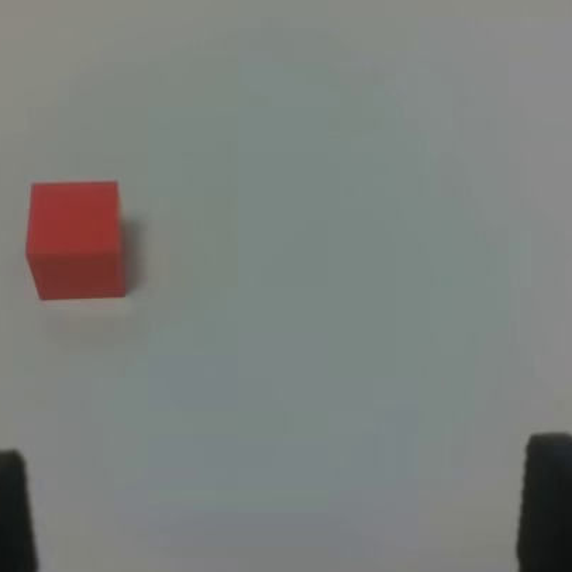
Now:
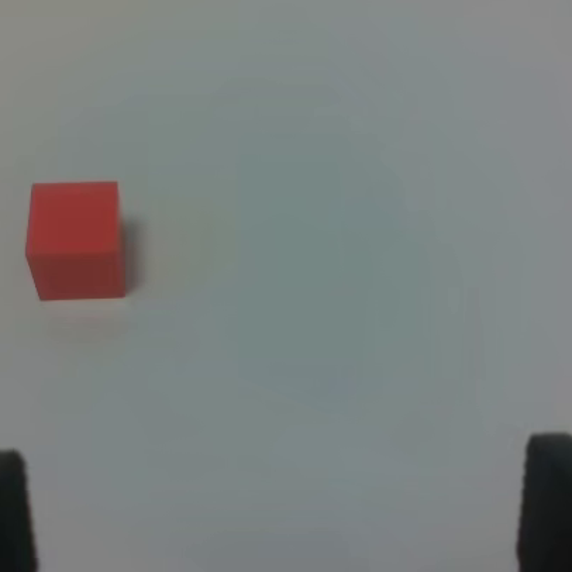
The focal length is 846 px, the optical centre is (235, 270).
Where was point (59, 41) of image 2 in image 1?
[59, 41]
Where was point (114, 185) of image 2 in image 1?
[115, 185]
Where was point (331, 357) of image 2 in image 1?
[331, 357]
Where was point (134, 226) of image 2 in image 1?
[135, 225]
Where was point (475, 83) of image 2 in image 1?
[475, 84]
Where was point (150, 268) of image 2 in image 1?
[149, 268]
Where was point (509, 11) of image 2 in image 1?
[509, 13]
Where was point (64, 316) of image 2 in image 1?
[63, 315]
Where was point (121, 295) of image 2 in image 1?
[122, 294]
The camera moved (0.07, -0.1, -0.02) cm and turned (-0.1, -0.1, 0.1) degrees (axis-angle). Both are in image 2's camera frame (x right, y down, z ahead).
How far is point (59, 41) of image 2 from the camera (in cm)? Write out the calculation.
Same point in image 1: (59, 41)
Lens distortion: small
With the camera's turn undone = (59, 41) rotated by (0.1, 0.1, -0.1) degrees = (60, 40)
Disparity in x = 60 - 59 = 1 px, too small to triangulate
Depth by eye ≈ 51.8 cm
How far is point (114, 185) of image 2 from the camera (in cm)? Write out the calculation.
Same point in image 1: (115, 185)
Lens distortion: small
With the camera's turn undone = (115, 185) rotated by (0.1, 0.1, -0.1) degrees = (116, 184)
Disparity in x = 116 - 114 = 2 px, too small to triangulate
Depth by eye ≈ 40.3 cm
